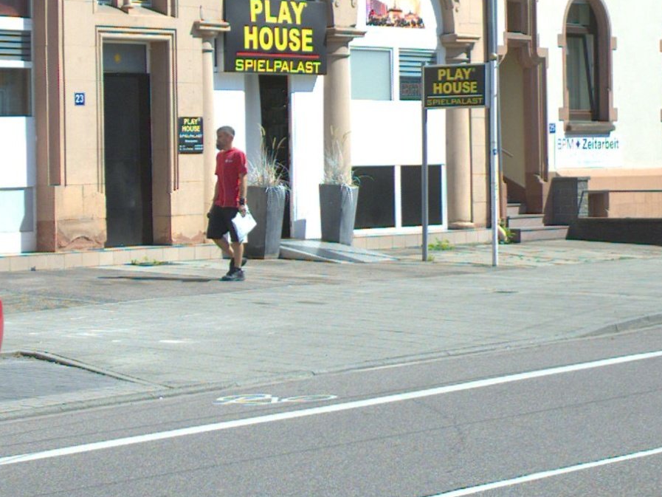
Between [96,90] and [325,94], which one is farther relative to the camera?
[325,94]

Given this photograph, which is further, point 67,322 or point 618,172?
point 618,172

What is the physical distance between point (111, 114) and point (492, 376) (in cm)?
1078

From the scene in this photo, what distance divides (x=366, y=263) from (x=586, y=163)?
7525 mm

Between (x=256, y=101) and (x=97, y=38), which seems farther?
(x=256, y=101)

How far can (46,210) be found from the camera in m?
29.3

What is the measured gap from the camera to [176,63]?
101 ft

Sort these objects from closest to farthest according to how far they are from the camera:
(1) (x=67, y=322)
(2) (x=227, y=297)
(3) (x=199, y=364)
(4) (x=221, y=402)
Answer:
(4) (x=221, y=402)
(3) (x=199, y=364)
(1) (x=67, y=322)
(2) (x=227, y=297)

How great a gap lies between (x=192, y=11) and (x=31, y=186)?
11.1ft

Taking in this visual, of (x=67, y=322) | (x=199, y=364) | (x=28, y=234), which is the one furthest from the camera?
(x=28, y=234)

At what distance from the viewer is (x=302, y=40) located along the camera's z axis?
32634 millimetres

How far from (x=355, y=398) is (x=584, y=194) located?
65.3ft

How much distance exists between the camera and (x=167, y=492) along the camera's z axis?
41.6 ft

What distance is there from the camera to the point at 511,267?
31.5 meters

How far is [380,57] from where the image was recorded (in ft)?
113

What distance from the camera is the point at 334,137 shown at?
110ft

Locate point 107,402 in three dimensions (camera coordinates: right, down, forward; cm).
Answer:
(-161, 110, 1814)

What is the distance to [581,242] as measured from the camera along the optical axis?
123 feet

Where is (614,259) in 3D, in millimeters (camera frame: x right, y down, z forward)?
(3886, 147, 34898)

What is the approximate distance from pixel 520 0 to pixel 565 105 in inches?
77.2

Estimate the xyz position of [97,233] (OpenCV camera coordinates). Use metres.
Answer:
(-2.73, -0.17, 29.50)

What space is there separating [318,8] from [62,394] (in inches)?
590

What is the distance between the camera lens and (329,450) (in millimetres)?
14588
